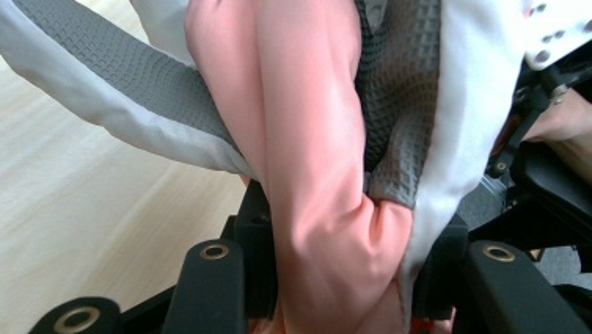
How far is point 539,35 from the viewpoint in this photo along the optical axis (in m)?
0.191

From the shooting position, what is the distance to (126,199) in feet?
0.687

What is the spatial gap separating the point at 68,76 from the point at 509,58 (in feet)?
0.320

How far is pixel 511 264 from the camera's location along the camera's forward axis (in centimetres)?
6.7

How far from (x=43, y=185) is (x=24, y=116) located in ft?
0.143

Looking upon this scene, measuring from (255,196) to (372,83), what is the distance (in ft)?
0.131

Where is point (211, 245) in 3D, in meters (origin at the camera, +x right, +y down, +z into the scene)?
(-0.018, 0.017, 0.074)

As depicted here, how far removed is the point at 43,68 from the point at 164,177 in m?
0.146

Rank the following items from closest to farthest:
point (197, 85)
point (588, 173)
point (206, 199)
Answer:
1. point (197, 85)
2. point (206, 199)
3. point (588, 173)

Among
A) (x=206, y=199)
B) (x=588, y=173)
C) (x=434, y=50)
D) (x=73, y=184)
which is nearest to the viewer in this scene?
(x=434, y=50)

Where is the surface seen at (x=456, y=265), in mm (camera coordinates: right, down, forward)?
(36, 22, 75)

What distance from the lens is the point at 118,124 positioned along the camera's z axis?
0.087 m

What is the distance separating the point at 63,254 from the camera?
185 millimetres

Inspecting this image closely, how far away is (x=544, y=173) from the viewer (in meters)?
0.365

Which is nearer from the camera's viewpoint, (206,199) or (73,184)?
(73,184)

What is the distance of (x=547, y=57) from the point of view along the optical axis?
7.63 inches

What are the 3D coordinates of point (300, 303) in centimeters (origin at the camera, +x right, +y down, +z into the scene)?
(0.1, 3.0, 7.4)

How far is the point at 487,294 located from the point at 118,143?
0.221 metres

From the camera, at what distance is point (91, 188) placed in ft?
0.667

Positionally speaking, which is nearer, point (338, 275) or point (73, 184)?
point (338, 275)

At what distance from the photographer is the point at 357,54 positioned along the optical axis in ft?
0.249

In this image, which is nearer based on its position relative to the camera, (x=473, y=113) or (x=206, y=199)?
(x=473, y=113)

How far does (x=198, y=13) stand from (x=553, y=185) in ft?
1.385
